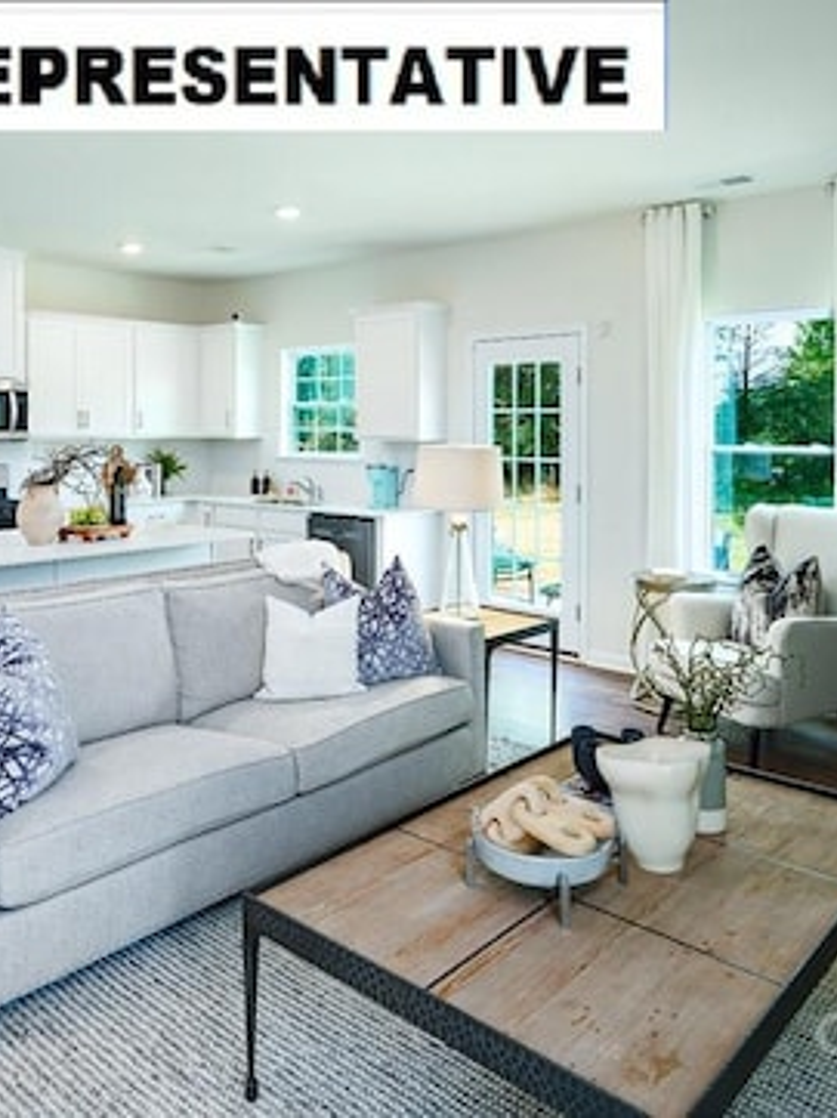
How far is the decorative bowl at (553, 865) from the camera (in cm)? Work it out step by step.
Edge pixels: (471, 853), (617, 862)
Real span ≈ 27.8 cm
Span in pixels = sqrt((617 - 471)^2 + (862 - 853)^2) = 146 px
Focal length ≈ 1000 px
Depth = focal length * real span / span in pixels = 1000 * 27.8 / 146 = 190.4 cm
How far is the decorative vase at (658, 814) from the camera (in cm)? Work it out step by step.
Edge pixels: (651, 737), (651, 873)
Real span ≈ 27.0 cm
Span in pixels = 873 - 737 = 136 px
Depth = focal length * real span / span in pixels = 1000 * 27.0 / 136 = 198.5 cm
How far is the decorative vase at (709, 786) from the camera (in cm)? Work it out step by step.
Edge pixels: (711, 736), (711, 836)
Real span ≈ 22.2 cm
Span in pixels = 836 - 736 = 100 px
Depth = focal length * real span / span in pixels = 1000 * 22.2 / 100 = 222.0 cm
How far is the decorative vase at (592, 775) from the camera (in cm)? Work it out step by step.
Edge pixels: (568, 736), (644, 736)
Real span ≈ 17.8 cm
Span in pixels = 644 - 568 = 76 px
Depth = focal length * real span / span in pixels = 1000 * 17.8 / 76 = 234.2 cm
